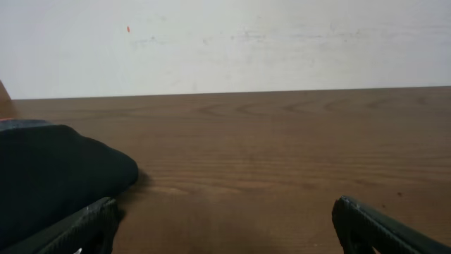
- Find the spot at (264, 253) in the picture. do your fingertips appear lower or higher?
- higher
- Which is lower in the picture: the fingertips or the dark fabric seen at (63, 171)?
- the fingertips
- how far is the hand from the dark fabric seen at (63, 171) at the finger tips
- roughly 21.0 cm
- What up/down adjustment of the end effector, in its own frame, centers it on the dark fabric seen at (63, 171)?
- 6.7 cm down
